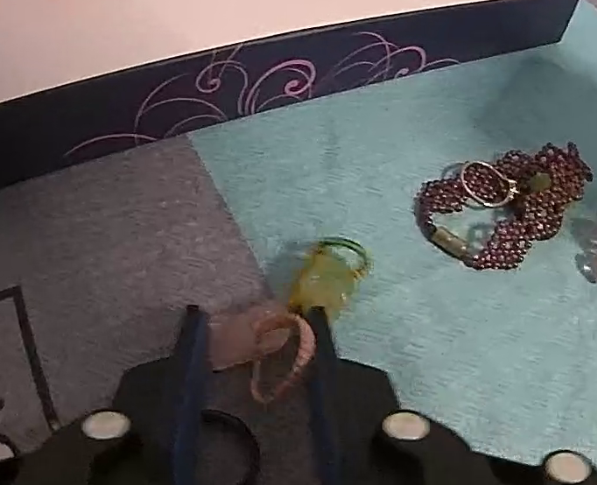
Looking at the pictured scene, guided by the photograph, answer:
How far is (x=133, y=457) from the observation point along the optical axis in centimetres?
7.6

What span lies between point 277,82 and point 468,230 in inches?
2.97

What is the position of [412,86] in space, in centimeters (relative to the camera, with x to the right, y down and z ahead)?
(4.4, -5.8, 19.3)

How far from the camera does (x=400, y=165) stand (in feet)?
0.557

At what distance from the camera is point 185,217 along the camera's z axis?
14.9 centimetres

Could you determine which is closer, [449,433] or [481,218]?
[449,433]

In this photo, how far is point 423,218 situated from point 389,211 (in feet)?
0.034

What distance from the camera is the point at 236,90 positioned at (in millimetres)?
160

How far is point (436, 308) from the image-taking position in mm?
142

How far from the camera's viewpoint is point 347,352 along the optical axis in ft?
0.435

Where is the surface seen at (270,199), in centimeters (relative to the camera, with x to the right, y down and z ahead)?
(-0.8, -1.3, 15.6)

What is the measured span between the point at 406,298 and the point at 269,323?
39 millimetres

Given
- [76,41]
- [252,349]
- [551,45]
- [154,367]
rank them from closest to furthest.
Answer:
[154,367]
[252,349]
[76,41]
[551,45]

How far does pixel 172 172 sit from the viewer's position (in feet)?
0.513

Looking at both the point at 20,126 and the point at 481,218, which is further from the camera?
the point at 481,218

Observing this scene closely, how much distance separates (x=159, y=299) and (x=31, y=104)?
0.204 ft

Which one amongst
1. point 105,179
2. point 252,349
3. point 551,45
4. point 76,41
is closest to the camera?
point 252,349

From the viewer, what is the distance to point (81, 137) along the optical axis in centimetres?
14.5

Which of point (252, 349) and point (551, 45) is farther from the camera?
point (551, 45)

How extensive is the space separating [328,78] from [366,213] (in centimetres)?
5.1

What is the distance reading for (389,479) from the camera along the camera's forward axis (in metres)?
0.076

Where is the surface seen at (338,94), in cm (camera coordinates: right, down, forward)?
(1.4, -5.2, 18.5)

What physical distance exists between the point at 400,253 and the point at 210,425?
0.070 meters
